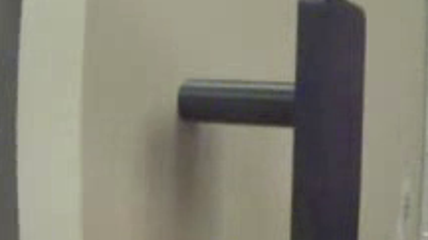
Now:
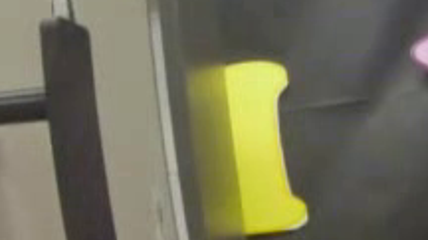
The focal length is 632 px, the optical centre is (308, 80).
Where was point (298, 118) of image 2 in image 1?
out of view
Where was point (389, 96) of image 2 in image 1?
out of view
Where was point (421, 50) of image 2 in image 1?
out of view
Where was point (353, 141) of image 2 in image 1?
out of view
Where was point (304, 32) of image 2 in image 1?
out of view
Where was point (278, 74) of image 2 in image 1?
out of view
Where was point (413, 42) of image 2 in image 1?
out of view
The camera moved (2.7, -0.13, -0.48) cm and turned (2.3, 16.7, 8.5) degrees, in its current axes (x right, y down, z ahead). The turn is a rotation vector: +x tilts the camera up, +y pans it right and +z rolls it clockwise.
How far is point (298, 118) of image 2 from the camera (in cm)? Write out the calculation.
Match in image 1: out of view, so can't triangulate
Depth ≈ 66.4 cm
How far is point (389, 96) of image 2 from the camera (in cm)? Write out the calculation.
Match in image 1: out of view, so can't triangulate
Depth ≈ 66.1 cm
